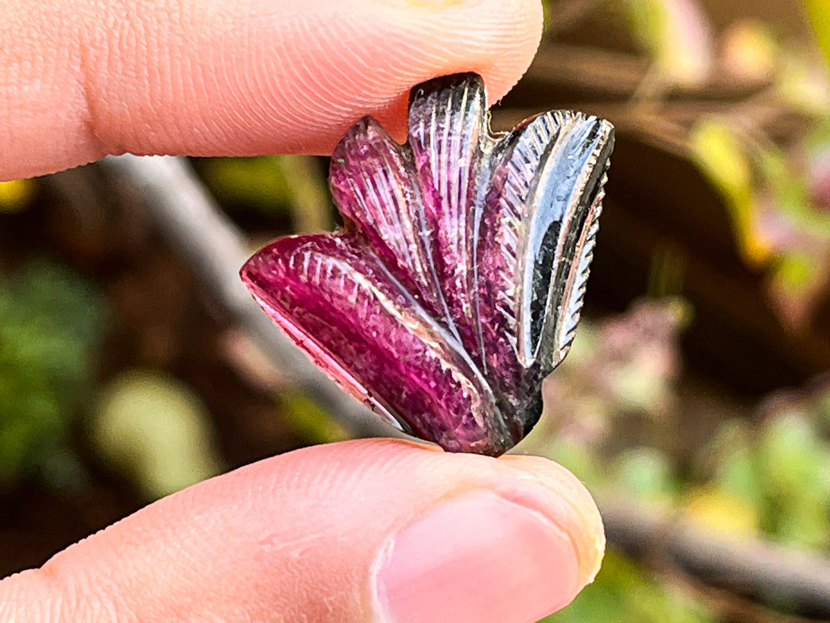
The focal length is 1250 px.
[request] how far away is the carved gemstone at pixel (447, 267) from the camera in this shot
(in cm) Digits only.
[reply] 7
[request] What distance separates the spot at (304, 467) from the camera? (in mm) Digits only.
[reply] 67
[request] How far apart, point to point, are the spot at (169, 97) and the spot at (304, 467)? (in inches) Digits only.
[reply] 1
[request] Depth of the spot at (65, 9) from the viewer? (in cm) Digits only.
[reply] 7
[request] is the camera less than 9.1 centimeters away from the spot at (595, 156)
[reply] yes
